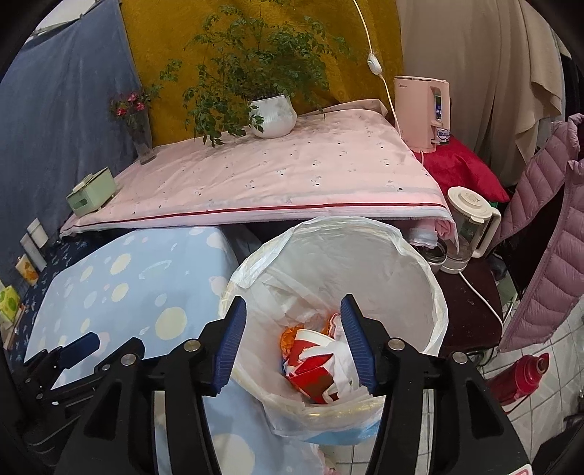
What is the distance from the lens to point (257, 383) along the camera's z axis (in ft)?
0.575

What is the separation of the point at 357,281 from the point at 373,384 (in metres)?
0.304

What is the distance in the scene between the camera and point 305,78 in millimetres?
501

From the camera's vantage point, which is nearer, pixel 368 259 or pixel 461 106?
pixel 368 259

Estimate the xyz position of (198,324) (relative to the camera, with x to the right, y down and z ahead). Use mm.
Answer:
(-116, 95, 246)

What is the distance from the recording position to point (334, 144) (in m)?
0.534

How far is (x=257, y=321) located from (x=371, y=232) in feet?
0.643

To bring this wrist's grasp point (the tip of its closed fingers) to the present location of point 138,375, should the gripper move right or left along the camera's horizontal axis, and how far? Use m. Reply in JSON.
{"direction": "left", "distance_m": 0.054}

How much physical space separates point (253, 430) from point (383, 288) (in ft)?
0.865

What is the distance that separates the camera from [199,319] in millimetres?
251

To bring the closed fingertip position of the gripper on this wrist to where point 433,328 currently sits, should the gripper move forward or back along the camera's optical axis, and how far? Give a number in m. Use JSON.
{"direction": "forward", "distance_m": 0.042}

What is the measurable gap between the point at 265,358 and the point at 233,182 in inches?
13.38

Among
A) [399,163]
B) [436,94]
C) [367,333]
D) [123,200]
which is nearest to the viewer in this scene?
[367,333]

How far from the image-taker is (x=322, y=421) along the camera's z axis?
137mm

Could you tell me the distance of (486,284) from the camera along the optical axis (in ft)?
1.543

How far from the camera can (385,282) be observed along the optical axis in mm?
314

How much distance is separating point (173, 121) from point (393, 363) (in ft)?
4.274

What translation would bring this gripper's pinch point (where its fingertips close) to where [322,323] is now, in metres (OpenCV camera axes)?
(0.056, 0.118, 0.301)

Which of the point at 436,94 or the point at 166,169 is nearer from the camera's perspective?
the point at 436,94

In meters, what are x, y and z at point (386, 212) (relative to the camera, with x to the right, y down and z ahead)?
(0.136, -0.049, 0.310)

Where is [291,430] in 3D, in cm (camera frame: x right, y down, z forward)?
(-0.2, 18.8, 17.4)

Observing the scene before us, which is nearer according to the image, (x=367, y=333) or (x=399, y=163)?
(x=367, y=333)

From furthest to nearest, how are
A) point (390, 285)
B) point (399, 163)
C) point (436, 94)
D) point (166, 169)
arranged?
1. point (166, 169)
2. point (436, 94)
3. point (399, 163)
4. point (390, 285)

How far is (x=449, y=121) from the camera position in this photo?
18.18 inches

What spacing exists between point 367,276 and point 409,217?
0.112 metres

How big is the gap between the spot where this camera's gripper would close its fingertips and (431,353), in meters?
0.134

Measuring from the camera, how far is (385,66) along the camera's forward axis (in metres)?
0.552
